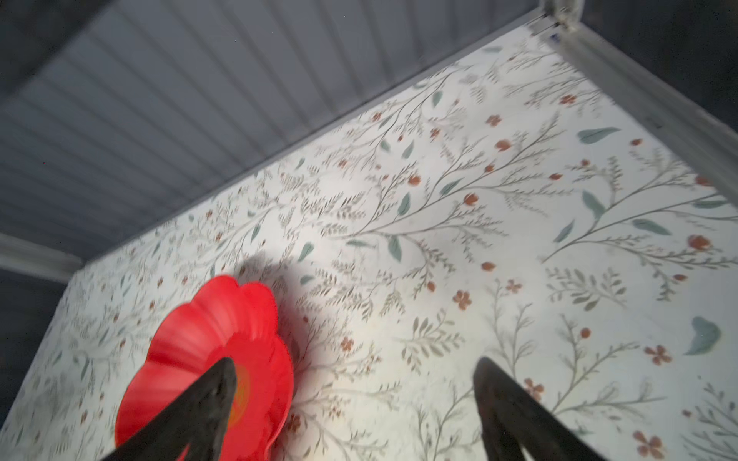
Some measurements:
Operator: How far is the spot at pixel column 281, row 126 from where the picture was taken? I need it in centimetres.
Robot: 49.2
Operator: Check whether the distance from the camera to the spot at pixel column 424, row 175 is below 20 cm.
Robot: No
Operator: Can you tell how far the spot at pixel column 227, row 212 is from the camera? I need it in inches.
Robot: 19.2
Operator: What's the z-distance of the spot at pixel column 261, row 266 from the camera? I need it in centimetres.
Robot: 38.7
